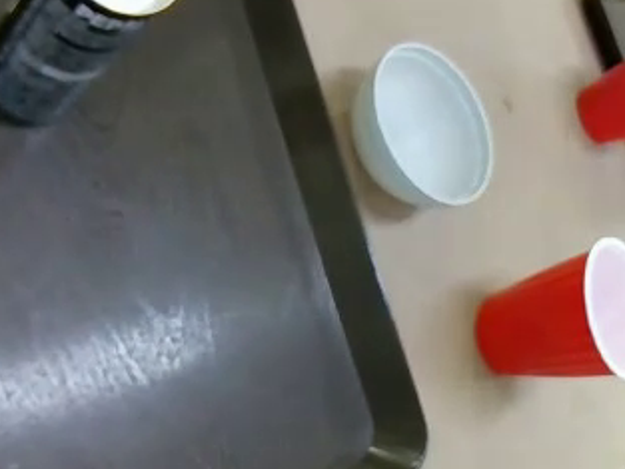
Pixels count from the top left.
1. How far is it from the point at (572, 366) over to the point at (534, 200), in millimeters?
About 200 millimeters.
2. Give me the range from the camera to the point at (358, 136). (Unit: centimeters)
I'd estimate 45.9 centimeters.
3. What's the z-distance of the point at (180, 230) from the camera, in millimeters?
I'd estimate 386 millimeters.
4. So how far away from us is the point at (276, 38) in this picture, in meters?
The depth is 0.437 meters.
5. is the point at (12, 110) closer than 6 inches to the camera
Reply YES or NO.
NO.
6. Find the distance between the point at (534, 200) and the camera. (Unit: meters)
Looks like 0.622 meters.
